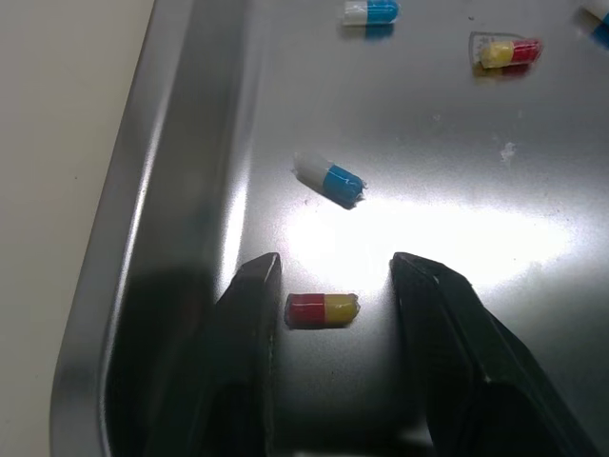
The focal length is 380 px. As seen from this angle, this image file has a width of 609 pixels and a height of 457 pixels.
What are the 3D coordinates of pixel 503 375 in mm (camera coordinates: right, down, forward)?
(30, 23, 58)

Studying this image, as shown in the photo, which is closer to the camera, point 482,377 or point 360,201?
point 482,377

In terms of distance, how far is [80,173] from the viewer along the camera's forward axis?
0.399 ft

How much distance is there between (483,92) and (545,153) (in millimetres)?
28

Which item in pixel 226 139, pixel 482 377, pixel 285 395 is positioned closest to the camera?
pixel 482 377

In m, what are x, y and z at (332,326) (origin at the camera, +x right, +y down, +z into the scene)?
(0.006, 0.026, 0.098)

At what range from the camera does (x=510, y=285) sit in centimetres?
10.4

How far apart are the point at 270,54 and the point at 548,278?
0.112 metres

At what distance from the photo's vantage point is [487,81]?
12.6 cm

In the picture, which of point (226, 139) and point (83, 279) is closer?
point (83, 279)

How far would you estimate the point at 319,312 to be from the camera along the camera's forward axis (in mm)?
96

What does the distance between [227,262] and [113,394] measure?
0.044 metres

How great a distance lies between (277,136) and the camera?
120 mm

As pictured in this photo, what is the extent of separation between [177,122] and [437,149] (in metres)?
0.078

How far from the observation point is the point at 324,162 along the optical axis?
113 millimetres

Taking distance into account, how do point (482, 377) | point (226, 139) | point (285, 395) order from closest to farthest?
1. point (482, 377)
2. point (285, 395)
3. point (226, 139)

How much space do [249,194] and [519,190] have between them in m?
0.081

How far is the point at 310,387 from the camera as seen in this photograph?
9.5 cm

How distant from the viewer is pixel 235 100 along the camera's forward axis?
0.399 ft

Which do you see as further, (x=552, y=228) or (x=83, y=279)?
(x=552, y=228)

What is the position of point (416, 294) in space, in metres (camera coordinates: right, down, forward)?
(0.024, 0.015, 0.083)

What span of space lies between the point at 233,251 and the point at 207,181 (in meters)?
0.021

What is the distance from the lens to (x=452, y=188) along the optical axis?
0.115 metres
